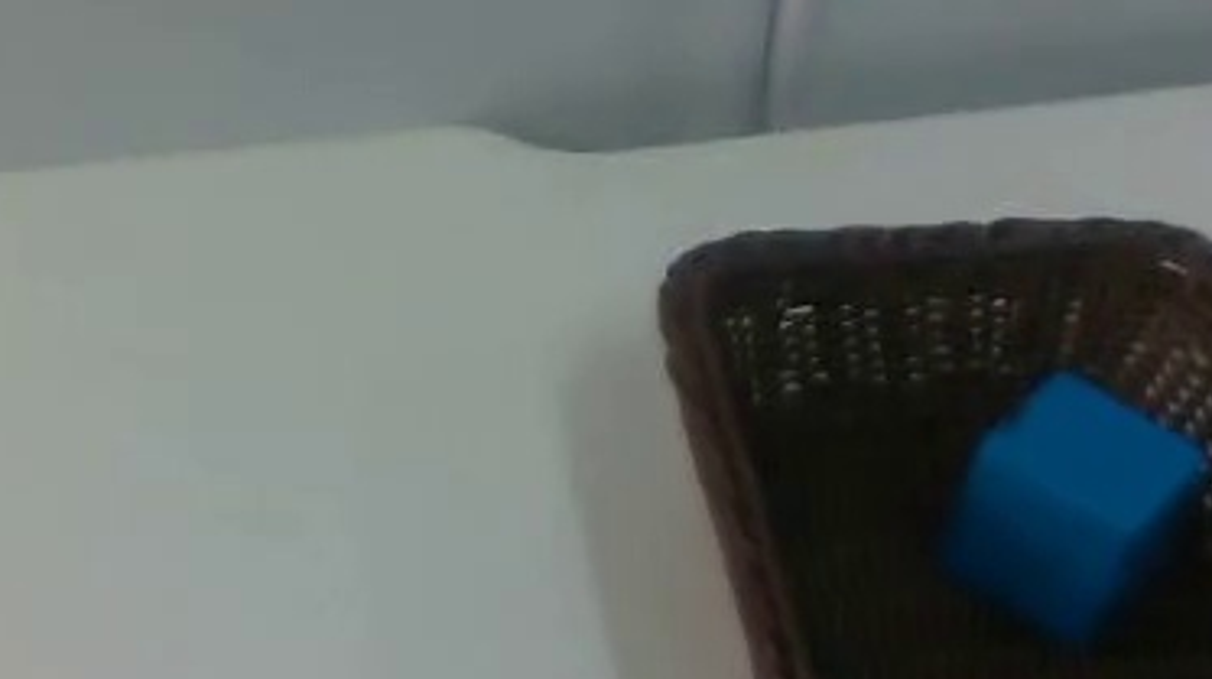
I'm about to grab the large blue cube. How wide is it?
Answer: 0.06 meters.
Determine the distance from the large blue cube seen at (x=1070, y=501) to the dark brown woven rectangular basket seen at (x=784, y=618).
Answer: 0.10 meters.
